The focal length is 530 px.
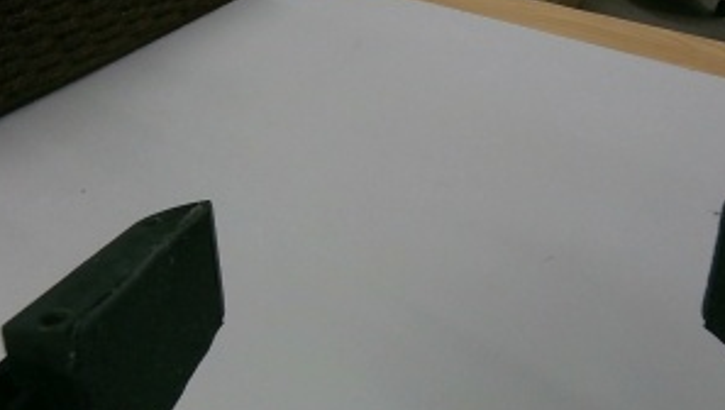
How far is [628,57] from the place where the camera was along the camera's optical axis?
38.8cm

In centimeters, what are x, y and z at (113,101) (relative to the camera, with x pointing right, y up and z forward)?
(-19.1, 8.1, 42.8)

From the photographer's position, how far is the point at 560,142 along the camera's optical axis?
326mm

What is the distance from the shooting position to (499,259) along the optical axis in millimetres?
268

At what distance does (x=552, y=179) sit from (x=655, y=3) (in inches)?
65.52

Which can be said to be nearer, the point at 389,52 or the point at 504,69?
the point at 504,69

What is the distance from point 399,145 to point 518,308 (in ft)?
0.464

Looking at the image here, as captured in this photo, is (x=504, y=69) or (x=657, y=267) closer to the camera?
(x=657, y=267)

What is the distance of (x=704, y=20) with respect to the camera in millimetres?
1490

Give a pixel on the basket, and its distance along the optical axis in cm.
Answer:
(45,6), 41.6 cm

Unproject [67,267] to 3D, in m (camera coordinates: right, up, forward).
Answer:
(-0.160, -0.034, 0.306)

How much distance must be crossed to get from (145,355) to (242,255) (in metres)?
0.226

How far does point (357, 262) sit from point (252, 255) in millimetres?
58

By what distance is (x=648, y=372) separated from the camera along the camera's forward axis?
0.215 meters

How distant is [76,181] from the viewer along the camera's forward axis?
36.0 cm

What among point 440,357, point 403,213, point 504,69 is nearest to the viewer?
point 440,357

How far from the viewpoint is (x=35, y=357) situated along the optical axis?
0.061 m

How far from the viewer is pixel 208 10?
521mm
